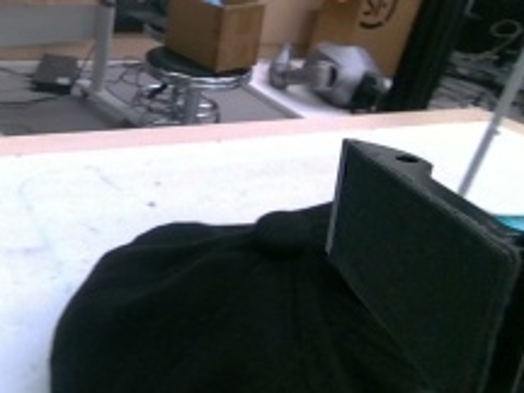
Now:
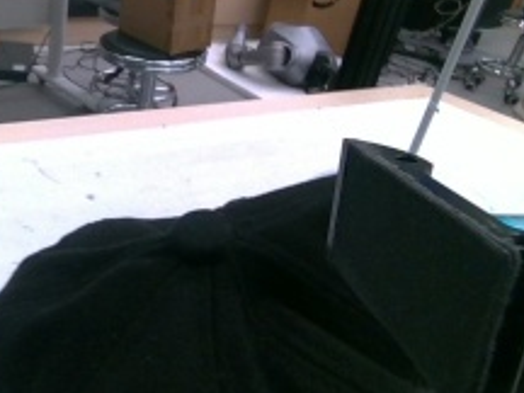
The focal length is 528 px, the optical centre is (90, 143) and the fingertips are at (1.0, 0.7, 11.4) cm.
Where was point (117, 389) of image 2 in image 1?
[210, 363]
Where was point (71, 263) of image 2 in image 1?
[154, 256]
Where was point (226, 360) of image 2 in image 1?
[309, 343]
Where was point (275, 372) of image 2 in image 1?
[347, 356]
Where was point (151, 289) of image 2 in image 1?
[238, 279]
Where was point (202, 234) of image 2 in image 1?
[283, 231]
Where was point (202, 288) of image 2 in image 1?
[284, 279]
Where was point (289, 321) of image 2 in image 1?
[364, 314]
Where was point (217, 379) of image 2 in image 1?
[299, 358]
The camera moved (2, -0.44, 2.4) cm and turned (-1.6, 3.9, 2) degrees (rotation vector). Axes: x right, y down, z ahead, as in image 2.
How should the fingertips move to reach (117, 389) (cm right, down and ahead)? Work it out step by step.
Match in image 1: (210, 363)
Lens distortion: small
With the camera's turn undone = (210, 363) rotated by (1.6, -3.9, -2) degrees = (179, 340)
Disparity in x = 179 - 117 = 62 px
Pixels from centre = 179 - 90 = 89 px
Depth = (focal length * move right - pixels from centre * move ahead) / disparity = (528 * 2 - 89 * 2.4) / 62 = (1056 - 213.6) / 62 = 842.4 / 62 = 13.6 cm
Right of the camera = (x - centre x) * depth / focal length = (117 - 90) * 13.6 / 528 = 0.7 cm
Down from the camera = (y - centre y) * depth / focal length = (389 - 143) * 13.6 / 528 = 6.3 cm
Offset = (right, down, depth) - fingertips = (0.7, 6.3, 13.6) - (1.0, 0.7, 11.4) = (-0.3, 5.6, 2.2) cm
Between the fingers? no
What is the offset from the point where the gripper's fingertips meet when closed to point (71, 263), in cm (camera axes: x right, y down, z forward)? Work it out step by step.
Match in image 1: (154, 256)
Lens distortion: small
With the camera's turn undone = (154, 256) rotated by (1.6, -3.9, -2) degrees = (121, 238)
Disparity in x = 121 - 71 = 50 px
Pixels from centre = 121 - 90 = 31 px
Depth = (focal length * move right - pixels from centre * move ahead) / disparity = (528 * 2 - 31 * 2.4) / 50 = (1056 - 74.4) / 50 = 981.6 / 50 = 19.6 cm
Right of the camera = (x - centre x) * depth / focal length = (71 - 90) * 19.6 / 528 = -0.7 cm
Down from the camera = (y - centre y) * depth / focal length = (263 - 143) * 19.6 / 528 = 4.5 cm
Offset = (right, down, depth) - fingertips = (-0.7, 4.5, 19.6) - (1.0, 0.7, 11.4) = (-1.7, 3.8, 8.2) cm
Between the fingers? no
